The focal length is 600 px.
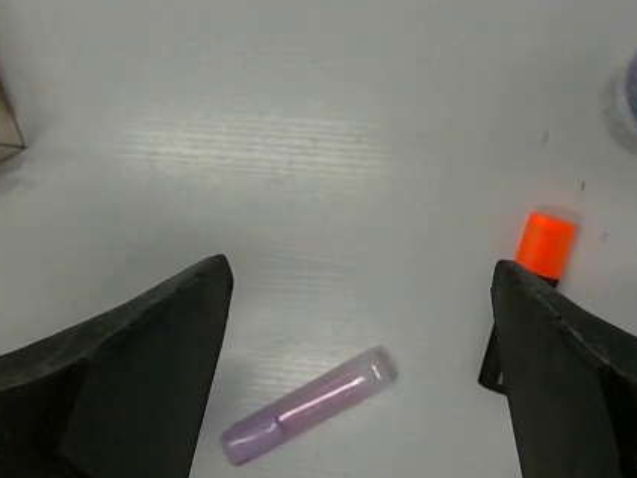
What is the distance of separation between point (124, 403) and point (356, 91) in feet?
0.97

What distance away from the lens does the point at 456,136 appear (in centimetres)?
34.6

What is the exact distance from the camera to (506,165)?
33.8 cm

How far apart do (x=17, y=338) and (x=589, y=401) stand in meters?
0.45

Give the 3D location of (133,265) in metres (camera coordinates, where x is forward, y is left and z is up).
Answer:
(0.414, 0.123, -0.017)

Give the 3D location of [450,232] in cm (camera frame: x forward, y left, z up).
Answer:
(35.0, -7.9, 0.4)

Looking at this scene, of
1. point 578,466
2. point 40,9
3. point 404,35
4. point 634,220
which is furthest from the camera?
point 40,9

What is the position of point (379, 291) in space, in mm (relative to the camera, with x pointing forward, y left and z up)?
(365, -38, -32)

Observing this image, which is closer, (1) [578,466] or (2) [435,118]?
(1) [578,466]

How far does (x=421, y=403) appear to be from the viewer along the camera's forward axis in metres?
0.36

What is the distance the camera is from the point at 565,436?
0.288ft

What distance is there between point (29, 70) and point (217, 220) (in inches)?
6.98

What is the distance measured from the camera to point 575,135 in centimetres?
32.5

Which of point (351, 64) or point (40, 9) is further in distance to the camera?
point (40, 9)

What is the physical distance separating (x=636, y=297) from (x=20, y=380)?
1.068 feet

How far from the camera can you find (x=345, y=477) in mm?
379

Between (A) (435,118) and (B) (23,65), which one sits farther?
(B) (23,65)

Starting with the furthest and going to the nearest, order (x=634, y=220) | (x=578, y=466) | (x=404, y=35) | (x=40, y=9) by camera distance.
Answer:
(x=40, y=9)
(x=404, y=35)
(x=634, y=220)
(x=578, y=466)

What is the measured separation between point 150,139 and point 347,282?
0.16 m

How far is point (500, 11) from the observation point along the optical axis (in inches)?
13.11

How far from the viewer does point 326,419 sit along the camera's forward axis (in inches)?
14.98

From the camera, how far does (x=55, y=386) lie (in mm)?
78

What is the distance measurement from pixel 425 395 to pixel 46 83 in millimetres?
332
